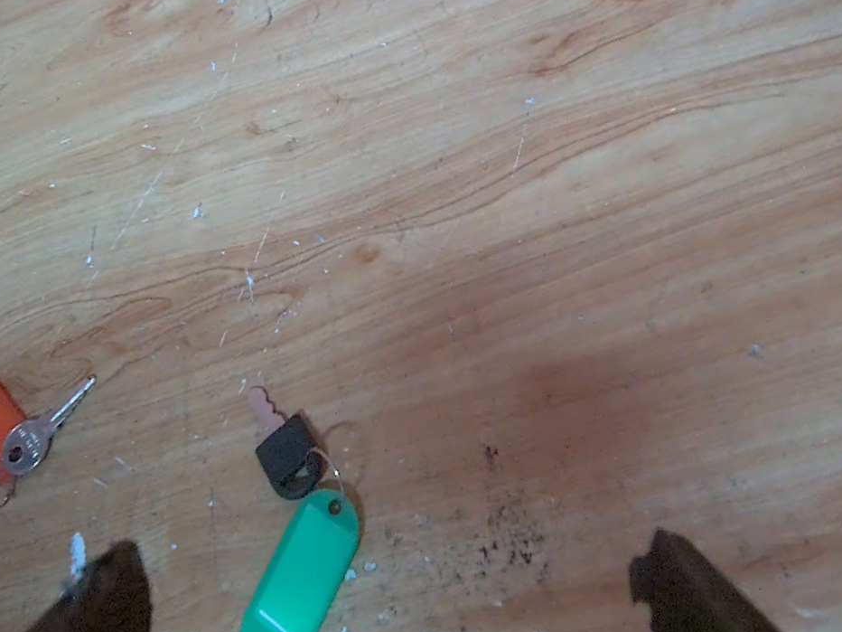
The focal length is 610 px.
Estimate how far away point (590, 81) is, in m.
0.23
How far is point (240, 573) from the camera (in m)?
0.19
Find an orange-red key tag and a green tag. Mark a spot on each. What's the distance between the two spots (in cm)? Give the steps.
Orange-red key tag: pixel (6, 444), depth ≈ 22.4 cm
Green tag: pixel (313, 557), depth ≈ 17.8 cm
Gap in the image plane ≈ 12.1 cm
Depth gap = 22.4 − 17.8 = 4.6 cm
Straight-line distance = √(gap in the image plane² + depth gap²) = √(12.1² + 4.6²) = 12.9 cm
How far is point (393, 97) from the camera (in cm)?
25.7
